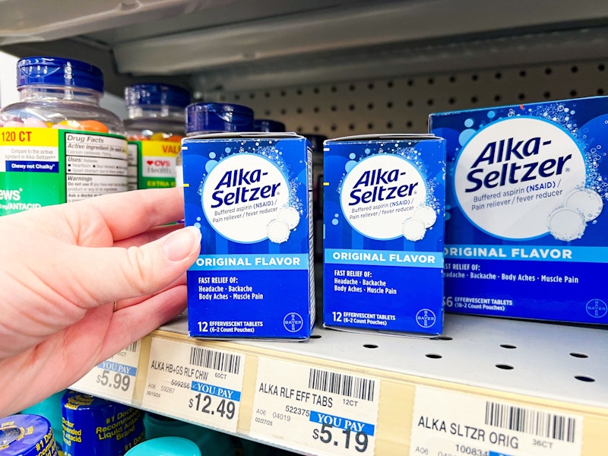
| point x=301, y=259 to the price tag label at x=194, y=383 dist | 3.6 inches |
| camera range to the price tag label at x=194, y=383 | 14.1 inches |
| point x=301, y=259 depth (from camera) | 13.9 inches |
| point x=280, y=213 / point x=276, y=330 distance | 2.6 inches |
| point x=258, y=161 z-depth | 13.9 inches |
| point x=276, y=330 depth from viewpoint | 14.1 inches |
